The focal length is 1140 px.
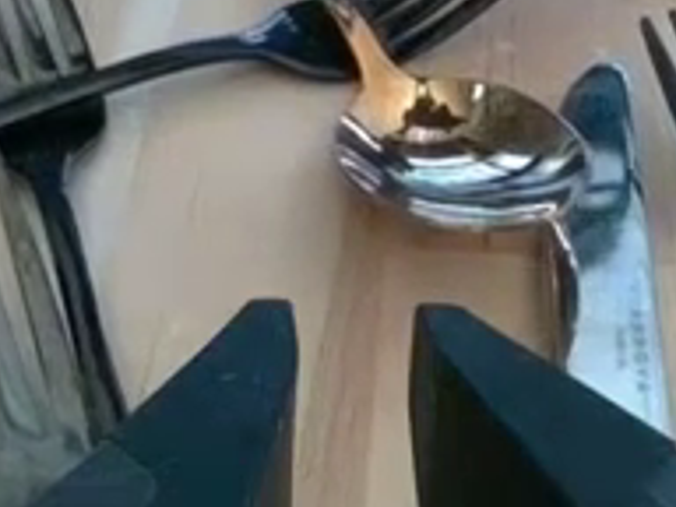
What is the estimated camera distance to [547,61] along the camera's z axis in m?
0.211

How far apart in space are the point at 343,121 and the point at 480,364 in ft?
0.354

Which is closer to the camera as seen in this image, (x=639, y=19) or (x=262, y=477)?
(x=262, y=477)

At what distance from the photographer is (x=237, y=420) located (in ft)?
0.258

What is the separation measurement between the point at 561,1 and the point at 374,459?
10.4cm

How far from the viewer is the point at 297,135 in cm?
20.4

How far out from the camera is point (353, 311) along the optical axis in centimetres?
17.9

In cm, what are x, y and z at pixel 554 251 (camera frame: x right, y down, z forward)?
(3.4, -0.1, 18.3)

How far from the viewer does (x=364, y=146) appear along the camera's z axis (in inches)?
7.39

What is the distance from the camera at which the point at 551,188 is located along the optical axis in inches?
7.03

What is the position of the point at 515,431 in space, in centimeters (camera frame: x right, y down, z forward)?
(1.2, 1.2, 7.8)

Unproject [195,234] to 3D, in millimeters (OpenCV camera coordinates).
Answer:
(-24, -3, 191)

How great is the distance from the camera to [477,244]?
0.609ft

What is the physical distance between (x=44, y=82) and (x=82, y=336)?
61 mm

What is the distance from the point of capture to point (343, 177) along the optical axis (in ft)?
0.646

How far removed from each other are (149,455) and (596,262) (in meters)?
0.119

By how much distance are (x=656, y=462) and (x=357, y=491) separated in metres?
0.089

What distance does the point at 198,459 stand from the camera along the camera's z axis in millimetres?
73
